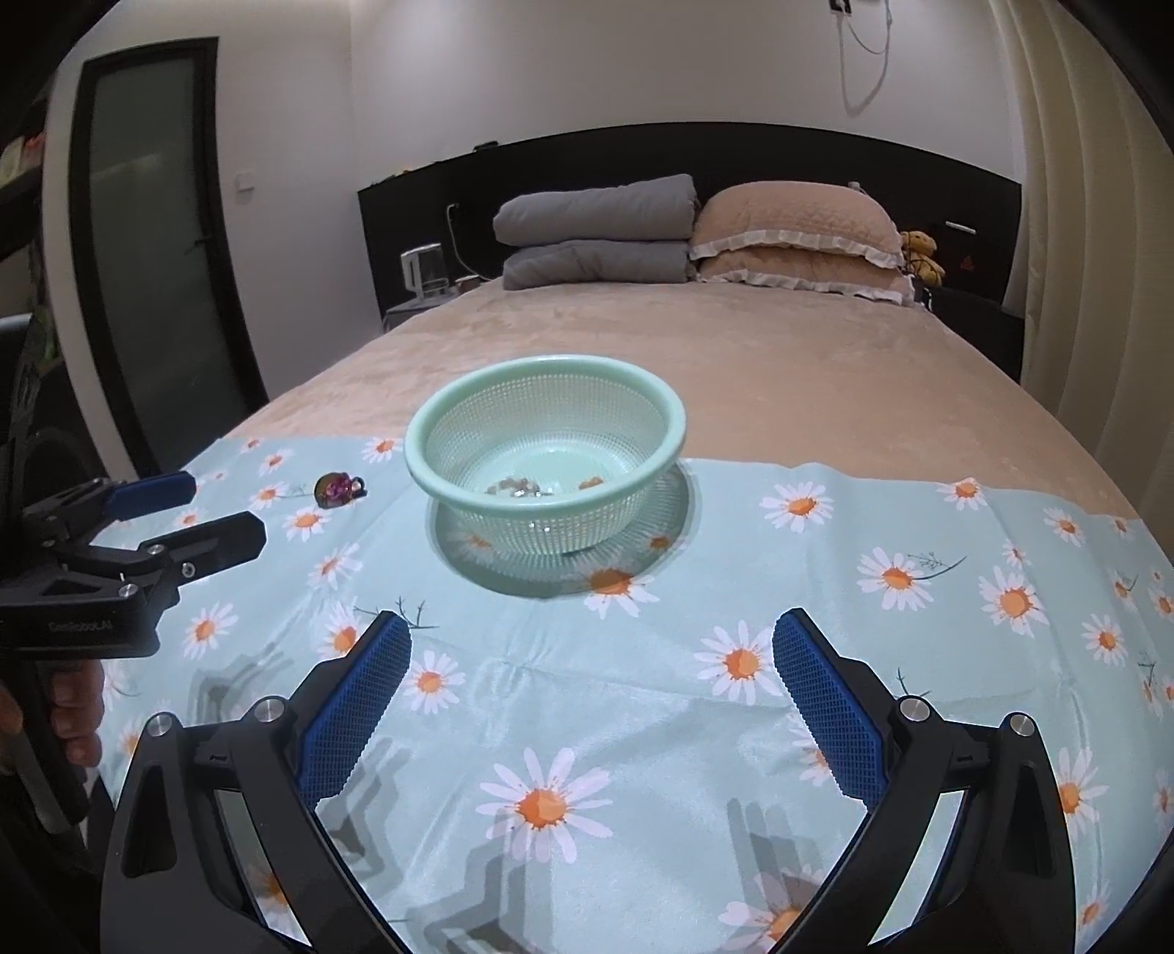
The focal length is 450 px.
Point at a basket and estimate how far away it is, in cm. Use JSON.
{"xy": [544, 455], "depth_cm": 41.4}
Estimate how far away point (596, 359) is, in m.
0.393
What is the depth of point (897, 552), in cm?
26.7
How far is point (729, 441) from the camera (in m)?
0.417
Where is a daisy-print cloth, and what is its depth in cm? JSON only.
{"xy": [593, 766], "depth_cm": 19.2}
